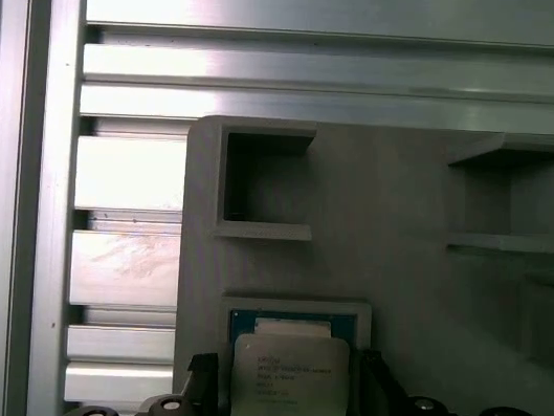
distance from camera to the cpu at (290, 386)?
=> 6.0 inches
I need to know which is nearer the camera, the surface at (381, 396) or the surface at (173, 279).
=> the surface at (381, 396)
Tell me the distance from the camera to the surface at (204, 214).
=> 6.6 inches
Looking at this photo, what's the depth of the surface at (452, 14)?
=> 7.2 inches
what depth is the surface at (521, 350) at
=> 6.9 inches
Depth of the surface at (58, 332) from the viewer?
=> 6.7 inches
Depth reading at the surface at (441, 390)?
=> 6.8 inches
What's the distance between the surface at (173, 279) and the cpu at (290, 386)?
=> 2.5 inches
